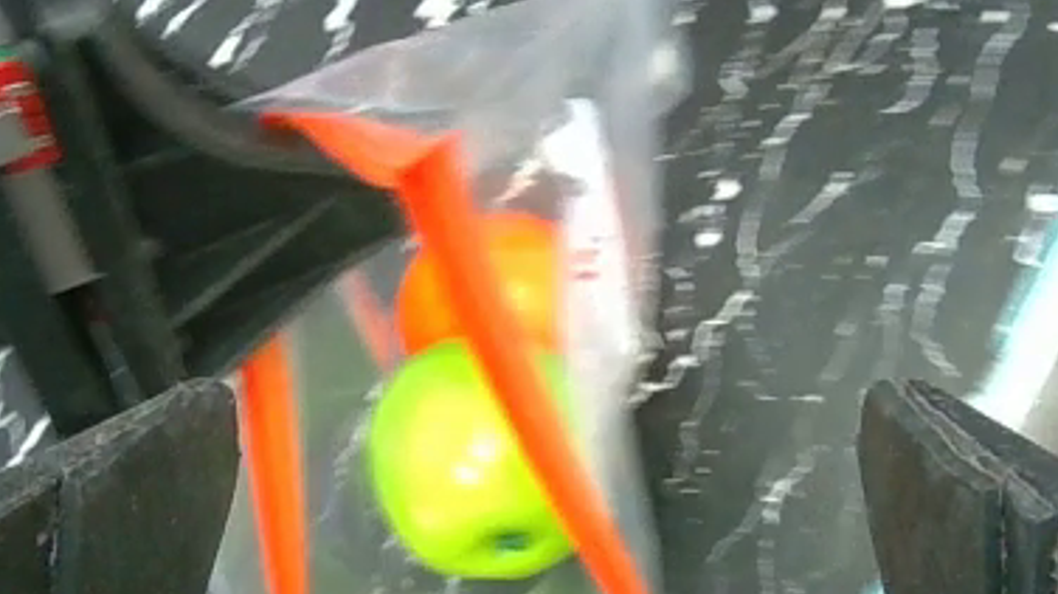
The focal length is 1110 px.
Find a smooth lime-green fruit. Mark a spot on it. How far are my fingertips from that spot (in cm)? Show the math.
Where the fingertips would meet: pixel (549, 400), depth ≈ 14.9 cm
Smooth lime-green fruit: pixel (460, 496), depth ≈ 33.5 cm
Forward = object depth - fingertip depth = 33.5 - 14.9 = 18.6 cm
Right of the fingertips ≈ -3.7 cm
Down from the fingertips ≈ 5.0 cm
Straight-line distance = √(forward² + right² + down²) = √(18.6² + (-3.7)² + 5.0²) = 19.6 cm
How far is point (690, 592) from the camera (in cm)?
41.4
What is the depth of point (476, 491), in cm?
33.4
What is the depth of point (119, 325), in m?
0.207
